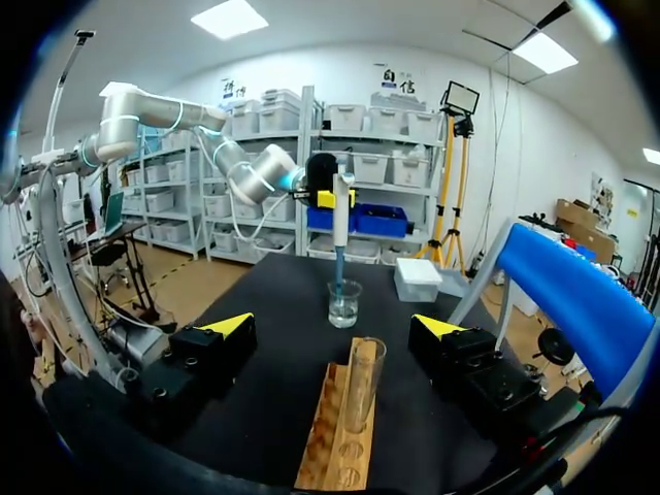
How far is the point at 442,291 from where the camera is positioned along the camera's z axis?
0.491 meters

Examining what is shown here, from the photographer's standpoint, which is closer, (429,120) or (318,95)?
(429,120)

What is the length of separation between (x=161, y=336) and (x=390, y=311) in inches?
42.73

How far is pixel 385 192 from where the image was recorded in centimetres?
222.8

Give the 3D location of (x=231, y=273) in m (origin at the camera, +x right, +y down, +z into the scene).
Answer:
(-1.059, 0.334, 2.045)

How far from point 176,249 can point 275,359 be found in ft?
9.257

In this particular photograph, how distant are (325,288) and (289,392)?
320 mm

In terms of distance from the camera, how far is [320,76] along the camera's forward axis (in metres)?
1.922

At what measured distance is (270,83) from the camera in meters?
2.012

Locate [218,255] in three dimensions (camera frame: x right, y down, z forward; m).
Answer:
(-1.331, 0.160, 2.235)

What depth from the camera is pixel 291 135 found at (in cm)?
168.0

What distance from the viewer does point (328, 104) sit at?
202.0 cm

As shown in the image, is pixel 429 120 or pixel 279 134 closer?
pixel 429 120

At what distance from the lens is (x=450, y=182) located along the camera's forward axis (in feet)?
6.658

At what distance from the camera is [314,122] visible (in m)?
1.785

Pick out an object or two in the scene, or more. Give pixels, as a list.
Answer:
- tall clear glass test tube (363, 384)

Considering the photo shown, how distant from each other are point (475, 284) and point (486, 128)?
8.222 ft

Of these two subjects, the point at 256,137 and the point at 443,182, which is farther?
the point at 256,137
